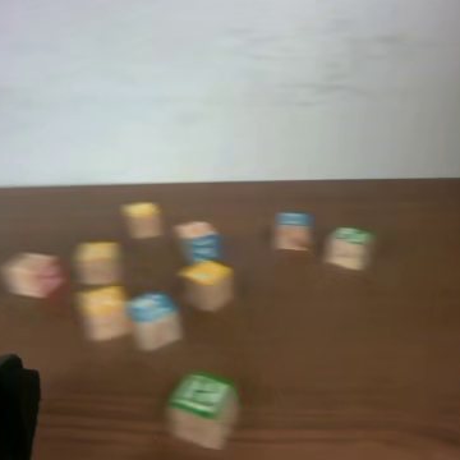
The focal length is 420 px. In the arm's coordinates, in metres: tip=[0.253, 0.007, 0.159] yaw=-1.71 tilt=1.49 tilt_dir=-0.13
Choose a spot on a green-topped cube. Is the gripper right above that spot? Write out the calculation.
Green-topped cube: at (203, 401)
Spot straight below the gripper: below the image
Offset right in the image ~ -0.025 m
Offset up in the image ~ 0.104 m
Image right, in the arm's axes = (cos(yaw), sin(yaw)) = (cos(-1.71), sin(-1.71)) = (-0.139, -0.990)
Image up, in the arm's axes = (-sin(yaw), cos(yaw)) = (0.990, -0.139)
Move = offset right * image right + offset up * image up = -0.025 * (-0.139, -0.990) + 0.104 * (0.990, -0.139) = (0.106, 0.010) m
Goal = tip + move = (0.253, 0.007) + (0.106, 0.010) = (0.359, 0.017) m
Length of the move = sqrt(0.106**2 + 0.010**2) = 0.106 m
Lined up (within 0.02 m)? 0.106 >= 0.02, so no
